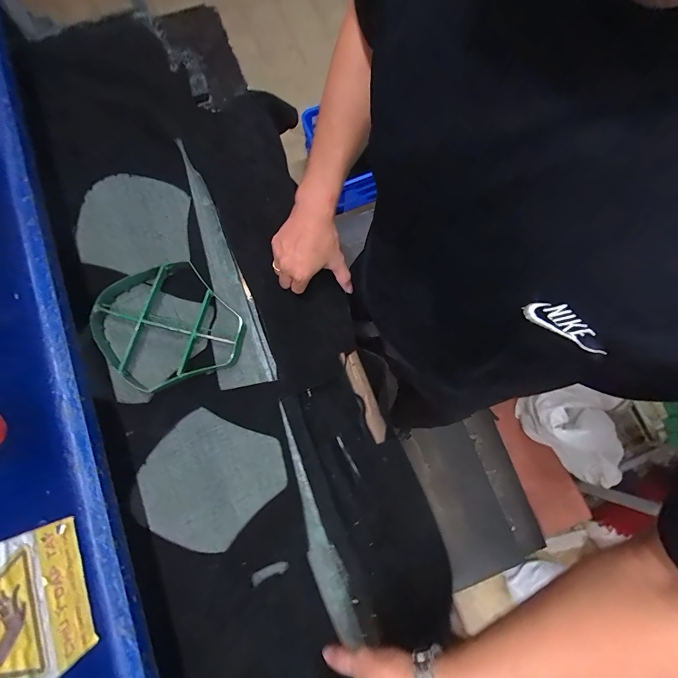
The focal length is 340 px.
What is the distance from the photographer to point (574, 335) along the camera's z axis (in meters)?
0.202

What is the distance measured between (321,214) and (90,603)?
52.6cm

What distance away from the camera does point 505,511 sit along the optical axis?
1.395 m

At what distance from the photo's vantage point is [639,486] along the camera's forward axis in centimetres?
153.0

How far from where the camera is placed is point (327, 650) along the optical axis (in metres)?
0.406

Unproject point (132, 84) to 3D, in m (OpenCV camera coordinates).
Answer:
(-0.357, -0.439, 0.595)

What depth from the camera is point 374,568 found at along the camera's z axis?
0.508 metres

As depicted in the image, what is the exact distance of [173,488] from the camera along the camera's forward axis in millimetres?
507

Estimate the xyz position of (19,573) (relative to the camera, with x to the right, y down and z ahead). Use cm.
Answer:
(-28.4, 20.8, 30.6)

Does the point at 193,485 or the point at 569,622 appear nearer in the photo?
the point at 569,622

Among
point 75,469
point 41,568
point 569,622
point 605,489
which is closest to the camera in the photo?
point 569,622

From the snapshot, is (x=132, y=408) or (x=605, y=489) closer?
(x=132, y=408)

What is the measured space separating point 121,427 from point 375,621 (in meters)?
0.468

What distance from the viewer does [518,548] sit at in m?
1.360

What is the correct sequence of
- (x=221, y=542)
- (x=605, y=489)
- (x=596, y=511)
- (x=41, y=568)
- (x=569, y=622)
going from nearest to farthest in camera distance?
(x=569, y=622) → (x=41, y=568) → (x=221, y=542) → (x=605, y=489) → (x=596, y=511)

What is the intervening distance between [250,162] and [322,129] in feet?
0.658

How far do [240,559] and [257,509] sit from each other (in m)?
0.068

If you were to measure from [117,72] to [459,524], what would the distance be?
164.4cm

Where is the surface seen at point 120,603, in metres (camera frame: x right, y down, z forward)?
(-0.241, 0.293, 0.382)

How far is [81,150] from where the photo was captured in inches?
21.41

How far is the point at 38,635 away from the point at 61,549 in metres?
0.071

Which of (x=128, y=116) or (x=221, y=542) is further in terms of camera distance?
(x=128, y=116)

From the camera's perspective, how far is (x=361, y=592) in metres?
0.506
